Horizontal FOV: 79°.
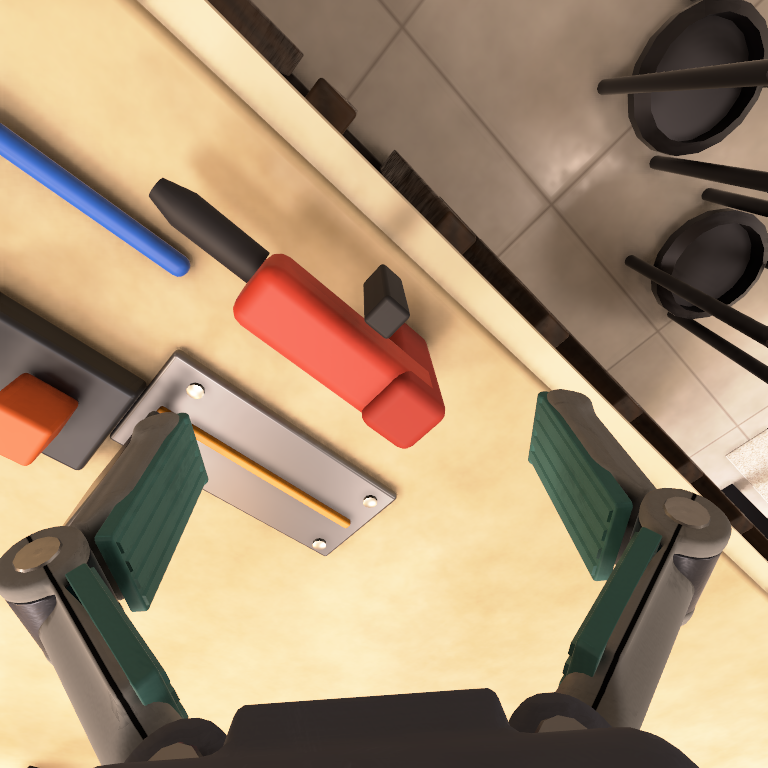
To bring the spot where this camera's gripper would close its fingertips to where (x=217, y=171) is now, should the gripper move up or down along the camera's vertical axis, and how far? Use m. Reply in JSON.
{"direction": "up", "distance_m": 0.177}

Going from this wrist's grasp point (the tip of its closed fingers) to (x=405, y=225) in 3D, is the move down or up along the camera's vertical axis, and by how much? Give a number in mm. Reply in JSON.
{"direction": "up", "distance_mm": 149}

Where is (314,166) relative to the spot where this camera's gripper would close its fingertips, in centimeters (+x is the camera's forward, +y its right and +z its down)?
(23.1, -5.0, -18.6)

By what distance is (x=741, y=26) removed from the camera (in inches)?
42.20

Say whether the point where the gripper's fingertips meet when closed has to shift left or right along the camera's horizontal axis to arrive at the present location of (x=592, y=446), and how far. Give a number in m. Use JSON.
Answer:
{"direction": "right", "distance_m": 0.053}

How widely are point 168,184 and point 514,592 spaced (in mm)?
622

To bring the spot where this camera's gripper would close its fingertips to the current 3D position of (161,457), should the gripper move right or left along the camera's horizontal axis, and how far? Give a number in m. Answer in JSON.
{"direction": "left", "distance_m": 0.049}

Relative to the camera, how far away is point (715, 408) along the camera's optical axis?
1.74 meters

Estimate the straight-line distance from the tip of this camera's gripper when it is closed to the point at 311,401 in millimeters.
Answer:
336

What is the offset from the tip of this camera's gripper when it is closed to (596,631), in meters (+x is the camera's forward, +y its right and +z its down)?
(-0.065, 0.037, 0.023)

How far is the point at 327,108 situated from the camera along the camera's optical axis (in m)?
0.42

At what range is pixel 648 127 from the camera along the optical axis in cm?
114.4

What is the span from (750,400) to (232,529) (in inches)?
76.72

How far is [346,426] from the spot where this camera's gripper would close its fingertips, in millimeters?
350

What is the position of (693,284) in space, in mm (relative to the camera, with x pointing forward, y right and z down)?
(1402, 934, -300)

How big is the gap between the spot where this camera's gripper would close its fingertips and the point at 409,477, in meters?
0.40

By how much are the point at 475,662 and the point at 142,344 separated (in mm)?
663

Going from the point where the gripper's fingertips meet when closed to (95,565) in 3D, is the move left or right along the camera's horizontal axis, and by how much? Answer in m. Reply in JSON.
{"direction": "left", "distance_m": 0.052}

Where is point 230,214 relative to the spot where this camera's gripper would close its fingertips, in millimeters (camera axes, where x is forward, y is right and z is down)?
(236, -118, -150)

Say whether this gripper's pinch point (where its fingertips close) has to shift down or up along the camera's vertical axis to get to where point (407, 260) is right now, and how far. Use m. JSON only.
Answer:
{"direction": "up", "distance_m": 0.121}
